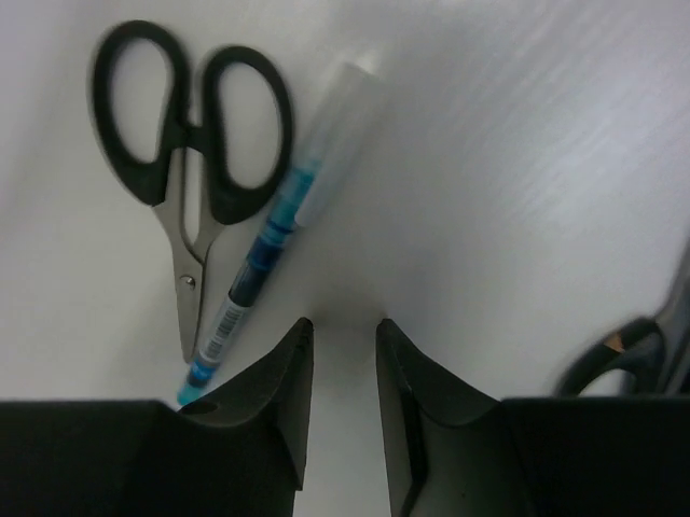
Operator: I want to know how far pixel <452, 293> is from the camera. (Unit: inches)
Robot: It's roughly 6 inches from the lens.
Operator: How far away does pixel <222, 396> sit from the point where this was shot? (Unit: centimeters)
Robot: About 8 centimeters.
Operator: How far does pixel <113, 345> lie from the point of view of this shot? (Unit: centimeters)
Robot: Close to 17 centimeters.
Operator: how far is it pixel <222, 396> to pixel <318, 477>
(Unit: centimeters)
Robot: I get 13 centimeters.
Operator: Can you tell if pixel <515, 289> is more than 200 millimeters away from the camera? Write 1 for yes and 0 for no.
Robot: 0
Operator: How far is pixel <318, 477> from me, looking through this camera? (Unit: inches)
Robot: 8 inches from the camera.
